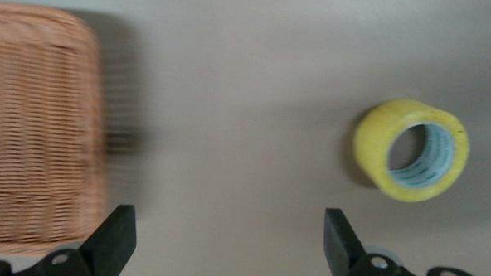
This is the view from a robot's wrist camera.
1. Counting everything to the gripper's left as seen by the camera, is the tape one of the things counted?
no
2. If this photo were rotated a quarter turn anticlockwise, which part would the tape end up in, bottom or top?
top
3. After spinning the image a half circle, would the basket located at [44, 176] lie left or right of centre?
right
